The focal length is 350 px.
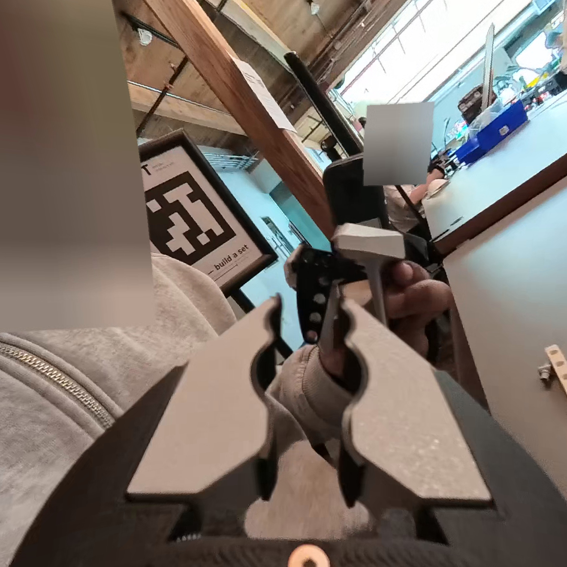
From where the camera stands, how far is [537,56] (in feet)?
15.262

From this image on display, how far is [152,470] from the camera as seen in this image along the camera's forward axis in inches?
2.56

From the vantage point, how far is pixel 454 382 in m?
0.083

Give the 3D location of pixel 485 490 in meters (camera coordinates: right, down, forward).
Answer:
(0.038, 0.039, 0.056)

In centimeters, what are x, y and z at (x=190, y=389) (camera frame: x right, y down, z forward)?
(-2.3, 2.7, 8.6)

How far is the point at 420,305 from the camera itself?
0.687 feet

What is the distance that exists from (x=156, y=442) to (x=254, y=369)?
0.030 metres

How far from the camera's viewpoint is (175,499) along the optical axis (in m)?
0.060

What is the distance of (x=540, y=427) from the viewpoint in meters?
0.194

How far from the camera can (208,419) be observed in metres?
0.076

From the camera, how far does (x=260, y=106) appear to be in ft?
6.304

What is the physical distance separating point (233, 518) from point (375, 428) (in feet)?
0.111

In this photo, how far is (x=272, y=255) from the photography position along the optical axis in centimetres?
75.9

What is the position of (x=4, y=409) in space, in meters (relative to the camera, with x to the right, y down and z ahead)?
(-0.132, 0.062, 0.169)

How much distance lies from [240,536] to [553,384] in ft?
0.835
